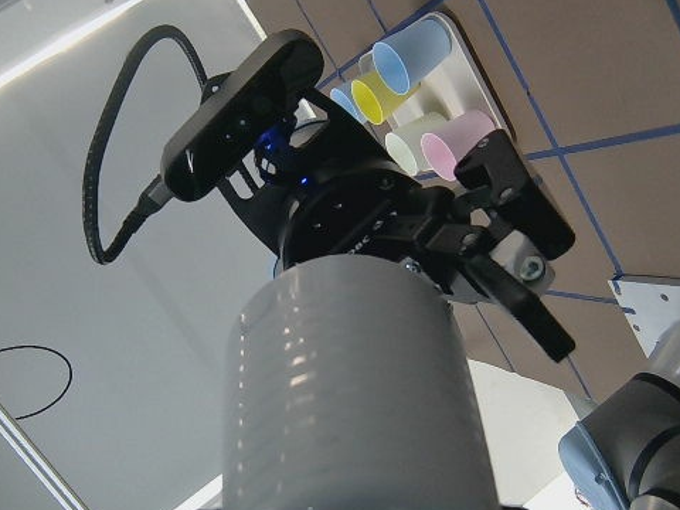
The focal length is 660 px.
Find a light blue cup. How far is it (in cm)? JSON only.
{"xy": [407, 55], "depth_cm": 84.8}
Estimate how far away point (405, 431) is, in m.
0.131
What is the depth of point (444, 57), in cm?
88.3
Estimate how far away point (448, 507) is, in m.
0.120
